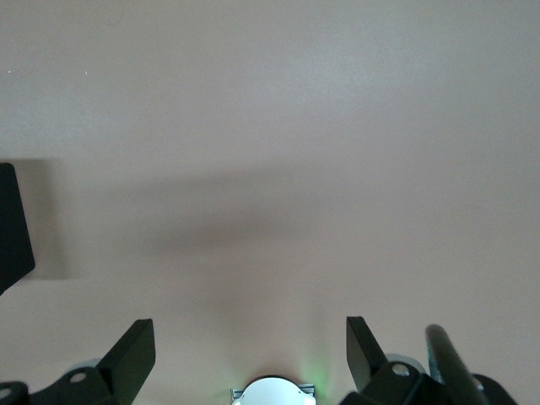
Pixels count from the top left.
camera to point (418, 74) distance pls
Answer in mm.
554mm
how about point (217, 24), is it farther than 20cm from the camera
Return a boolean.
true
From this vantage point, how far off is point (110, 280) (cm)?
68.2cm
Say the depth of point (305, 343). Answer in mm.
703mm
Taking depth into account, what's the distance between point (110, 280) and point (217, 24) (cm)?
54.2cm
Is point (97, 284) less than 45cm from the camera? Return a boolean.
false
